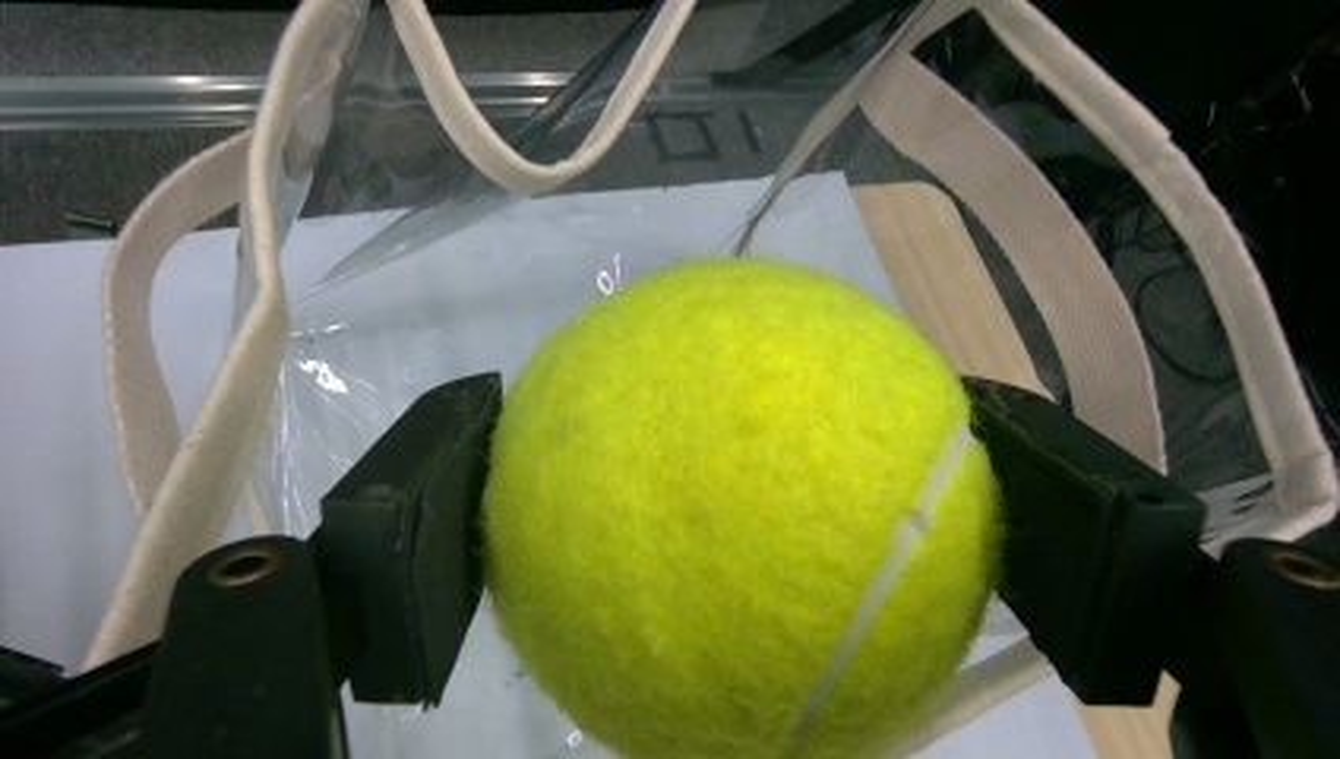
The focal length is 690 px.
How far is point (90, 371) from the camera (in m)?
0.283
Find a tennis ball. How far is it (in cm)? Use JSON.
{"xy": [741, 520], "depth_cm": 6.7}
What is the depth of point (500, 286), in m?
0.346
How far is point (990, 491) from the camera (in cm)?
8.0
